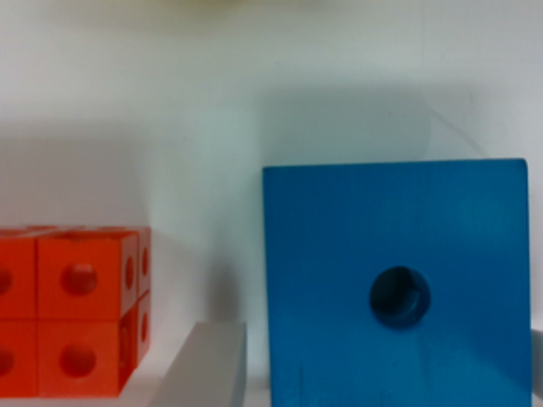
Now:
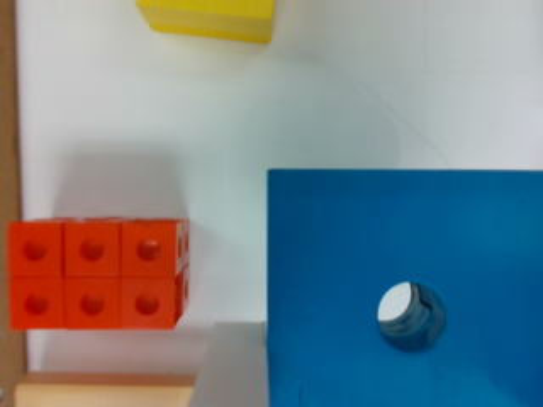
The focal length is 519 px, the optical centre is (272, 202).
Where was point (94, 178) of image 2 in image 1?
[15, 172]
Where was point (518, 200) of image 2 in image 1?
moved
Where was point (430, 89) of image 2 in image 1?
[481, 47]
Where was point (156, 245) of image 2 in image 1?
[91, 271]
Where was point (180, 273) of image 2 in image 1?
[132, 309]
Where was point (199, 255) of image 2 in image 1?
[164, 277]
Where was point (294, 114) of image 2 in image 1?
[295, 82]
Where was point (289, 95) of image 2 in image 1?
[288, 56]
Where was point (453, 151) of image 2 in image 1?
[513, 134]
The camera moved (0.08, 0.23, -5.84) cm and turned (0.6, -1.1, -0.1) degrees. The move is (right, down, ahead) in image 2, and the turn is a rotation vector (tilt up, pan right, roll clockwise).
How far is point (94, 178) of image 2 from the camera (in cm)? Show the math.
Match in image 1: (15, 172)
Lens distortion: small
Corrected for the turn = (15, 172) rotated by (-0.6, 1.1, 0.1) degrees = (27, 177)
Parallax in x = 27 - 94 = -67 px
Pixels from centre = 27 - 272 = -245 px
Depth = (focal length * move right - pixels from centre * move ahead) / parallax = (519 * 0.08 - (-245) * (-5.84)) / (-67) = (41.52 - 1430.8) / (-67) = -1389.28 / (-67) = 20.7 cm
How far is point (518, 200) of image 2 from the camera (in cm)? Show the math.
Match in image 1: it moved, so can't triangulate
Estimated depth ~ 9.7 cm
